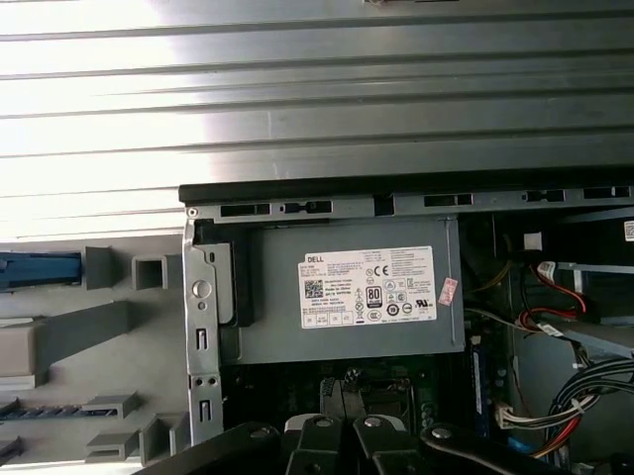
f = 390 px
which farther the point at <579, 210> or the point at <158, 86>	the point at <158, 86>
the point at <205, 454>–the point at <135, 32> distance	41.5 cm
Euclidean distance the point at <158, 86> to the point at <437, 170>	28.5 cm
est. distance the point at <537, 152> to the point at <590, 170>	18.6 cm
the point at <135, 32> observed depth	38.2 cm
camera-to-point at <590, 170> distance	21.7 cm
